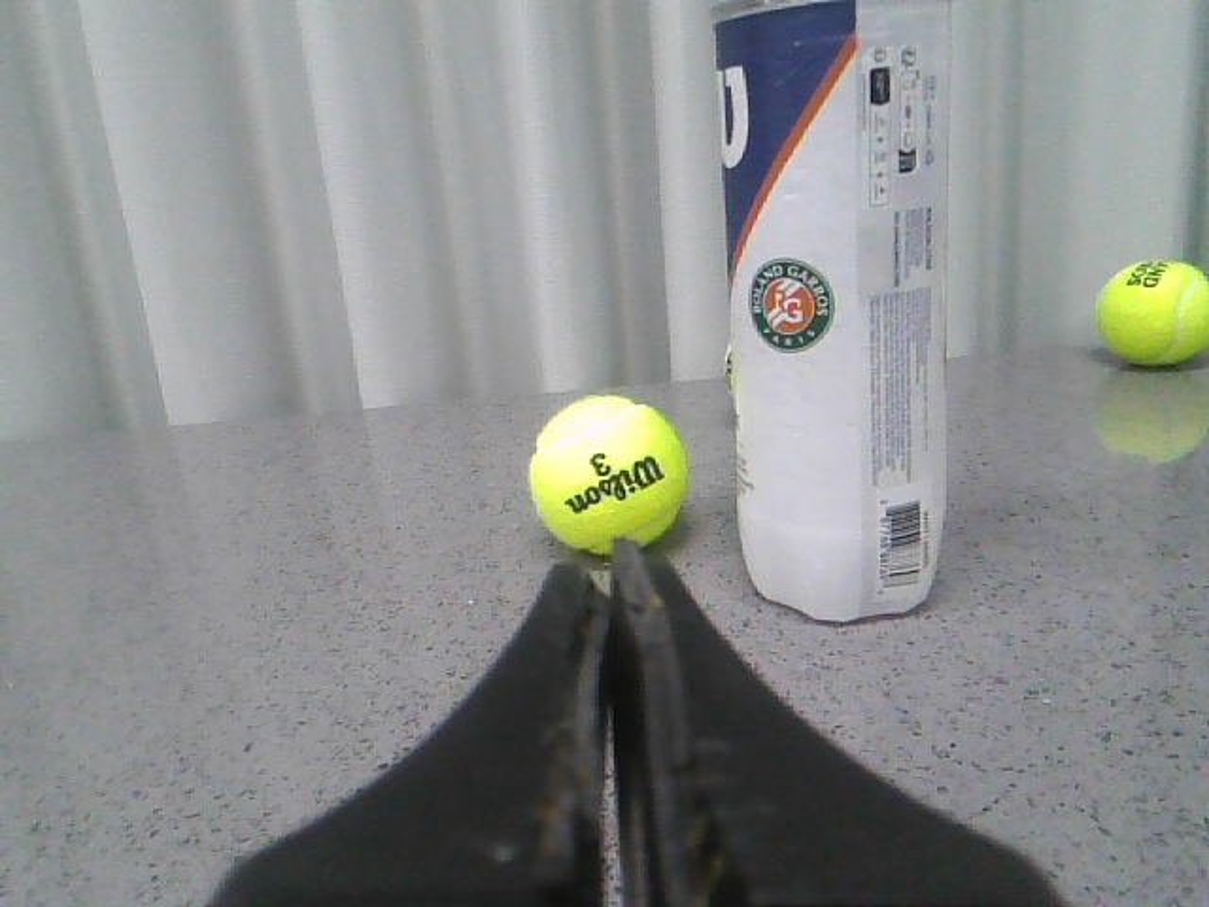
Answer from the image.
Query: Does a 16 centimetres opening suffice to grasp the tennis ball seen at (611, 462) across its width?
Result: Yep.
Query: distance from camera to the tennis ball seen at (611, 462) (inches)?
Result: It's about 14.5 inches away.
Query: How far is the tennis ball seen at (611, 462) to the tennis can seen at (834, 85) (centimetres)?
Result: approx 16.5 centimetres
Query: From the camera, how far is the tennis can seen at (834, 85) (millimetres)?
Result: Roughly 270 millimetres.
